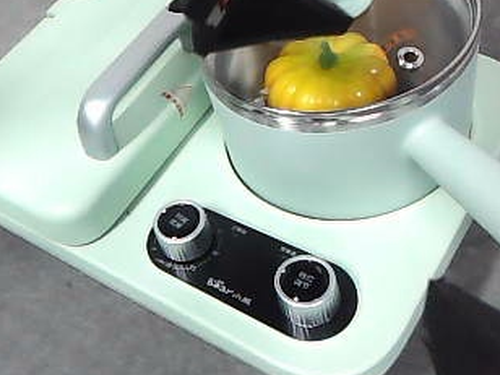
After mirroring the image left-to-right, which would appear higher, the knob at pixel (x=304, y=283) or the lid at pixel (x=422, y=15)? Answer: the lid
Wiping the photo from its left edge toward its right edge, which gets reached sooner, the knob or the lid? Answer: the knob
From the camera's view, to catch the lid before it topples sideways into the knob, put the support on its right or left side? Answer: left
Picture a shutter sliding down over the image from the top. Which gets covered first: the knob or the lid? Answer: the lid
